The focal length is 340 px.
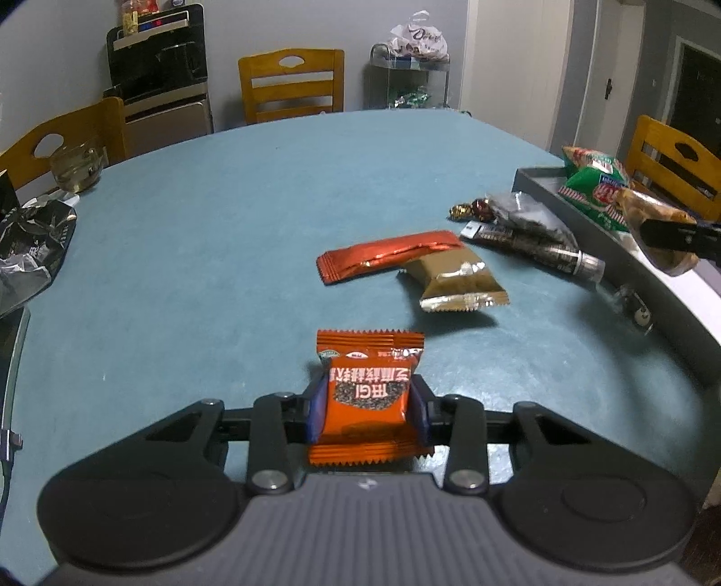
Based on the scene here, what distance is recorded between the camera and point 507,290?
0.793 ft

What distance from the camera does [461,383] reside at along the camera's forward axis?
0.183 meters

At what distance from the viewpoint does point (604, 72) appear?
6.117ft

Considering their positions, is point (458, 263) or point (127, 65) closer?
point (458, 263)

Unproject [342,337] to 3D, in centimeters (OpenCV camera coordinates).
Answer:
(-1.2, 1.9, 16.9)

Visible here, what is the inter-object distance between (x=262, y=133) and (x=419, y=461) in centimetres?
58.9

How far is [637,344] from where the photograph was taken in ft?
0.658

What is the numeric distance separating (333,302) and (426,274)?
0.066 m

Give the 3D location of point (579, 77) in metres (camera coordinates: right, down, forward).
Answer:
(1.605, -1.678, 1.707)

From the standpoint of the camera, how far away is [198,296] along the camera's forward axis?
0.229 metres

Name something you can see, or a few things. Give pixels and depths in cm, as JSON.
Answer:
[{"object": "red bar", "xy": [387, 262], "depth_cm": 24.6}, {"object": "table", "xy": [225, 226], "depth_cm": 30.0}, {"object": "small orange packet", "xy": [366, 397], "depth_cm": 14.2}, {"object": "gold packet", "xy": [458, 281], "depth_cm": 20.2}]

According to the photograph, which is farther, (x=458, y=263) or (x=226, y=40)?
(x=226, y=40)

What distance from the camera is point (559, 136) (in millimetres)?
2022

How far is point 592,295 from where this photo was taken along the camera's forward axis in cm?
24.0

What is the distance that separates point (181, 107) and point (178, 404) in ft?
3.614

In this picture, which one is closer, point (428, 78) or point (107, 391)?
point (107, 391)

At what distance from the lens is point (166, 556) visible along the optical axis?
3.7 cm

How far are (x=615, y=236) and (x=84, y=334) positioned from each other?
534 mm
